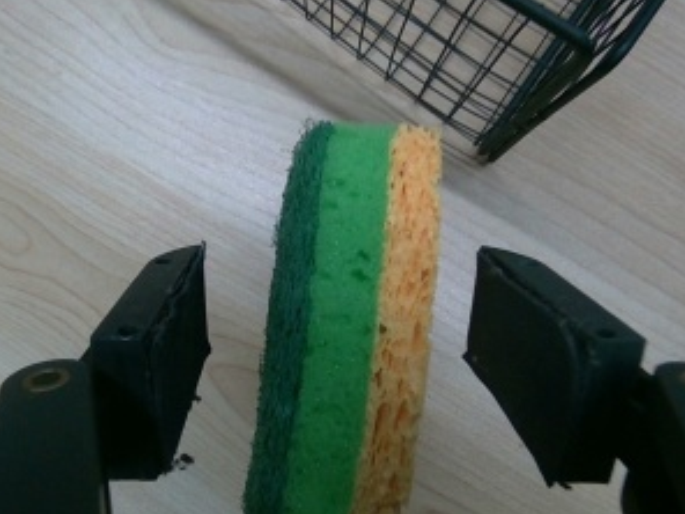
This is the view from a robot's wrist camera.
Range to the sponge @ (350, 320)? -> ~3 inches
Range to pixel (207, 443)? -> ~7 inches
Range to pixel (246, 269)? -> ~7 inches
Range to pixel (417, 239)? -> ~3 inches
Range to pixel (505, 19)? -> ~8 inches
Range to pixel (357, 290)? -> ~3 inches
